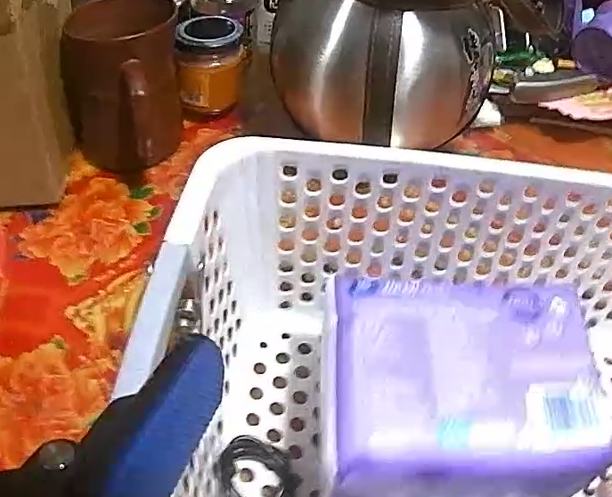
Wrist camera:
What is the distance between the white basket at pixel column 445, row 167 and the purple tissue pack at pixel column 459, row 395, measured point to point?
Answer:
Around 10.1 centimeters
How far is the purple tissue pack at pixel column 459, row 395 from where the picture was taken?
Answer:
Around 20.3 centimeters
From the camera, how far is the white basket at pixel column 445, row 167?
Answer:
Around 23.8 centimeters
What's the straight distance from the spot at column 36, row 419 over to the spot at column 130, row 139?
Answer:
Around 20.5 centimeters
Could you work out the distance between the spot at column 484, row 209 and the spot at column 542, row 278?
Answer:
Around 6.1 centimeters
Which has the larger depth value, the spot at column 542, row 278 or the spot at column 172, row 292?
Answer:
The spot at column 542, row 278
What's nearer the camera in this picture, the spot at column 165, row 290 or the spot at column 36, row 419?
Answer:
The spot at column 165, row 290
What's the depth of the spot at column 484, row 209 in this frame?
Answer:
Around 25.2 centimeters
